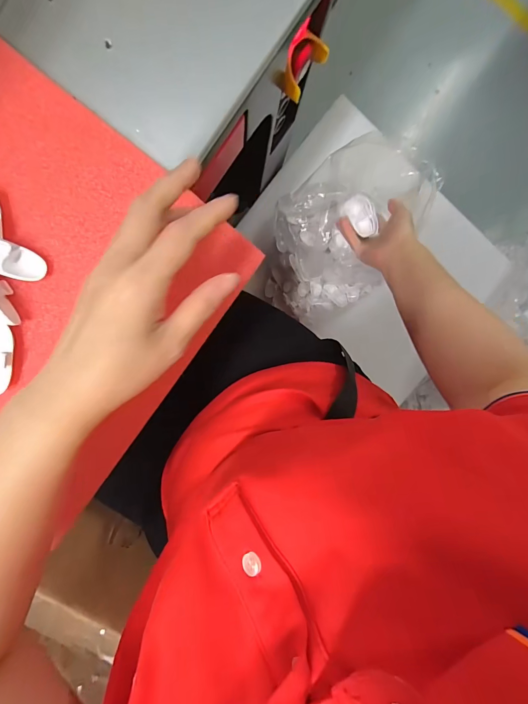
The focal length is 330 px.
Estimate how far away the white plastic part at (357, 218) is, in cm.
49.2
